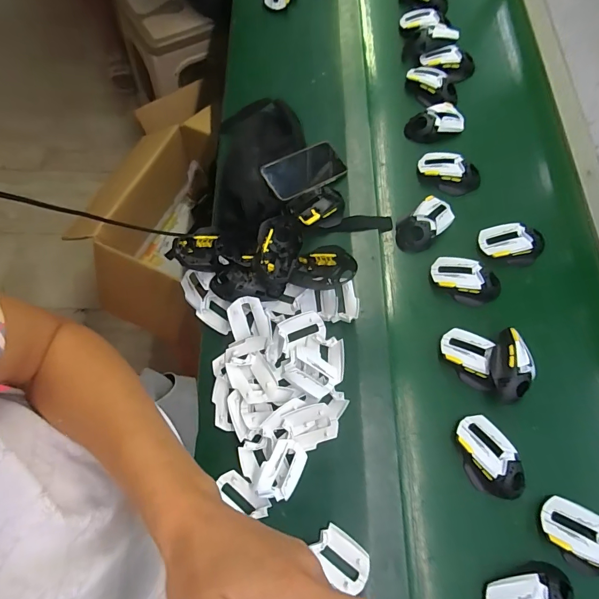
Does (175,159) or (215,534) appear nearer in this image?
(215,534)

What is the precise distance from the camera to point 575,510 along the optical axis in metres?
0.52

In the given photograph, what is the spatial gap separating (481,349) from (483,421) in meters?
0.11

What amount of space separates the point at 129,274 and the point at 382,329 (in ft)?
1.65

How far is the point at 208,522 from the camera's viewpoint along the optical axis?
9.20 inches

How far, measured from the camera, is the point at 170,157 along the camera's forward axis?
1.00 meters

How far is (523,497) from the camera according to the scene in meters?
0.55

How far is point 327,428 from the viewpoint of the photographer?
0.56 meters

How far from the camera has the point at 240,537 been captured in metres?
0.23

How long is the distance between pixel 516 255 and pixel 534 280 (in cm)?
6.4

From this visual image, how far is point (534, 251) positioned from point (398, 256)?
0.749ft

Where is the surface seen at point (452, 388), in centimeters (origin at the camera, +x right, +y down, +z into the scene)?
(23.5, 13.7, 59.3)

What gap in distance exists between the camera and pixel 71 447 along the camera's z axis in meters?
0.32

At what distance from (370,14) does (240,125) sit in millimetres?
443

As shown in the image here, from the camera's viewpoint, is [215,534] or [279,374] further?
[279,374]

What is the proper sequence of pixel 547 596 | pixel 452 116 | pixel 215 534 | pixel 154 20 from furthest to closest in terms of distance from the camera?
pixel 154 20
pixel 452 116
pixel 547 596
pixel 215 534

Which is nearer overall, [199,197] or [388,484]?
[388,484]

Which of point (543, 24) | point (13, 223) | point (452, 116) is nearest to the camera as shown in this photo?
point (452, 116)

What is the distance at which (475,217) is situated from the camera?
700 millimetres

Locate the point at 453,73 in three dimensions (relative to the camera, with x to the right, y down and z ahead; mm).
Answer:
(322, -473, 809)

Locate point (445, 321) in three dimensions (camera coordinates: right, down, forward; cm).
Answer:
(23.9, 3.6, 63.1)

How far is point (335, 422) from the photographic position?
0.56 meters

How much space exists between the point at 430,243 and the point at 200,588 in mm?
615
